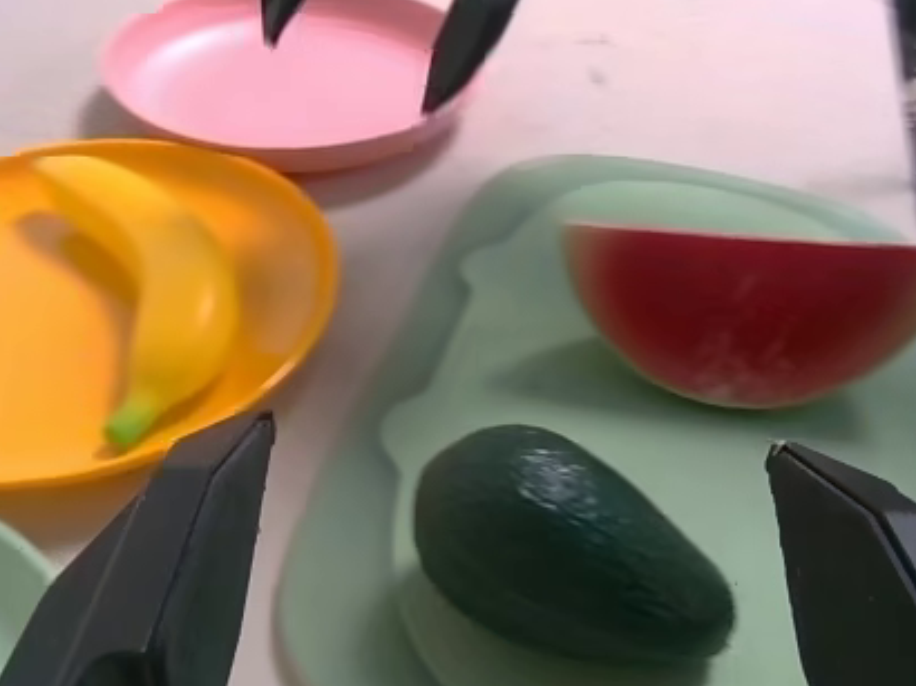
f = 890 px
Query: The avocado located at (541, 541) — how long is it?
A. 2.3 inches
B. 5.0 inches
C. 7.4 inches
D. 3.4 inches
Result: D. 3.4 inches
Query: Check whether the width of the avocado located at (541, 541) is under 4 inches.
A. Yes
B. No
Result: A. Yes
